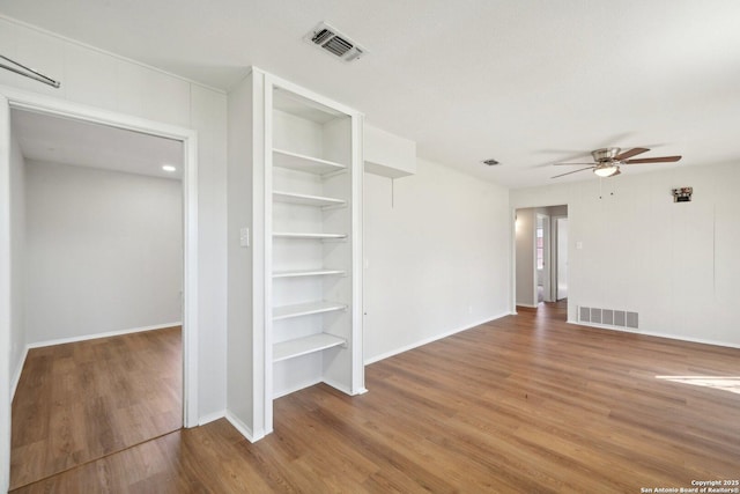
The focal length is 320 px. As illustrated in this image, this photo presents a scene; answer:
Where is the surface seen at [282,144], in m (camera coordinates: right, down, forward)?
(-0.79, -0.93, 2.93)

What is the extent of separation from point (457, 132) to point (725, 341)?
16.1 ft

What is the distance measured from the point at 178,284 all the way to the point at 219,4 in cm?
466

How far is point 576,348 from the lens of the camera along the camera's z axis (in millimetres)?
4359

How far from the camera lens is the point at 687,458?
2070 mm

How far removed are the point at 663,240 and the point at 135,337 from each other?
8.05 m

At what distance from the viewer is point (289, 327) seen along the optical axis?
9.88 feet

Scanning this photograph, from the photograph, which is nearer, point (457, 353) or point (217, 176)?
point (217, 176)

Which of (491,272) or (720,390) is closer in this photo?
(720,390)

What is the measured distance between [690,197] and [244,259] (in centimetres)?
621

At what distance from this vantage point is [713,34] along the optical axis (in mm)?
1854

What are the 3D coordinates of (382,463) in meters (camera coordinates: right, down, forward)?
(0.08, 1.36, 2.04)

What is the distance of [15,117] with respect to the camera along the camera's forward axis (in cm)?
293

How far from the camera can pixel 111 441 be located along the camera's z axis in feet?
7.36

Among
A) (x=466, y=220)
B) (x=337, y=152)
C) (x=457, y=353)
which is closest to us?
(x=337, y=152)

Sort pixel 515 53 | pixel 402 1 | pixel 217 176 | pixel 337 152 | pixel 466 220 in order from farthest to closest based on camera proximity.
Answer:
pixel 466 220
pixel 337 152
pixel 217 176
pixel 515 53
pixel 402 1

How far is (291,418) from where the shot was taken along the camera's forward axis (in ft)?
8.45

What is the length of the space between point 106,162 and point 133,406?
3345 millimetres

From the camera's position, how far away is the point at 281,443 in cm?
224

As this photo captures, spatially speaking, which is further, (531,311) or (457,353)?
(531,311)

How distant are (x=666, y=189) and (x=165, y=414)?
7000mm

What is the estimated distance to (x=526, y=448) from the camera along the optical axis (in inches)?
86.2

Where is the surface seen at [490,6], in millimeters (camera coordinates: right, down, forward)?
(620, -1234, 1661)
